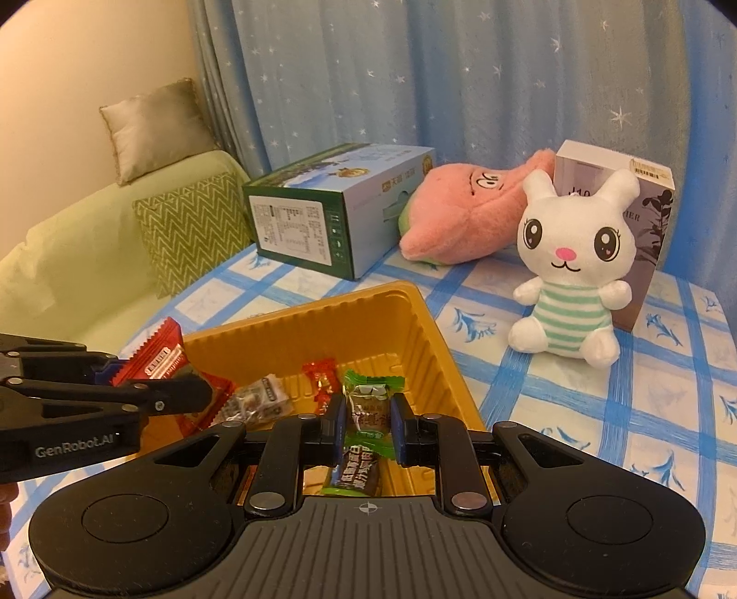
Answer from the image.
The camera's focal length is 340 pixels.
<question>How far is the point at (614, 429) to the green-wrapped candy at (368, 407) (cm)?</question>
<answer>25.2 centimeters</answer>
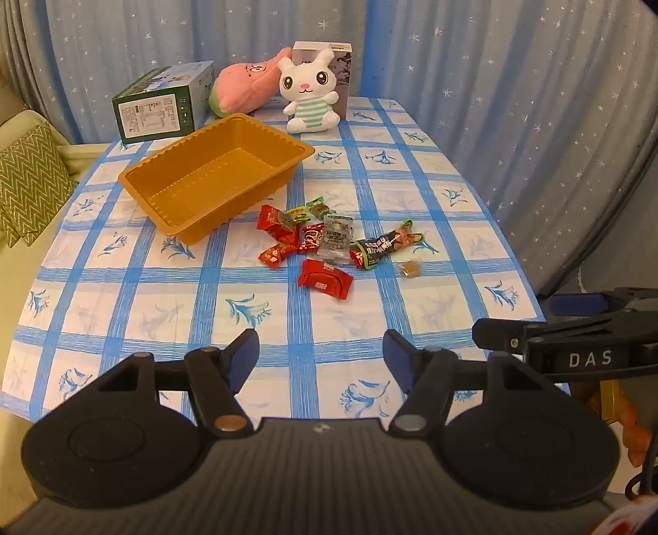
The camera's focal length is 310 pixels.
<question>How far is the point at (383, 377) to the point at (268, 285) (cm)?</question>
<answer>18.1 centimeters</answer>
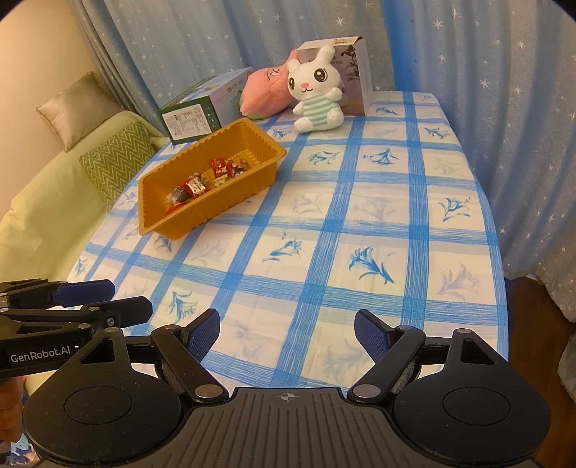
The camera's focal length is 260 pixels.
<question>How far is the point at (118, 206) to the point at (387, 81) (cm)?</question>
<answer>82.5 centimeters</answer>
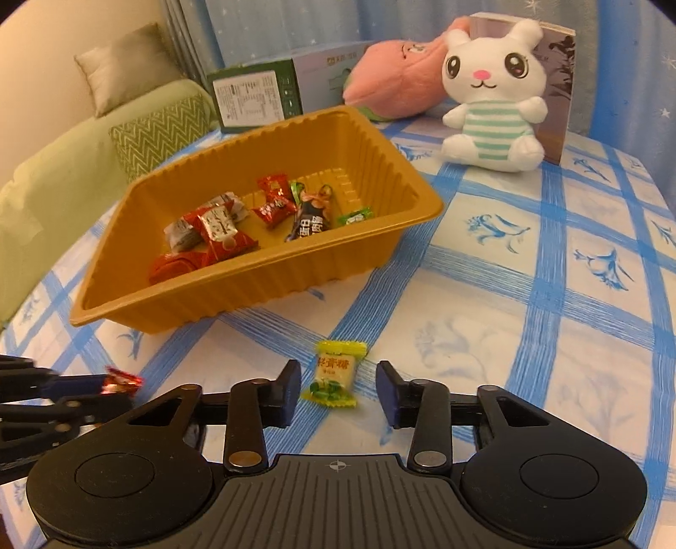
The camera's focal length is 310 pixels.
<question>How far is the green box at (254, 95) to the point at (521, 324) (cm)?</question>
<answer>48.1 centimeters</answer>
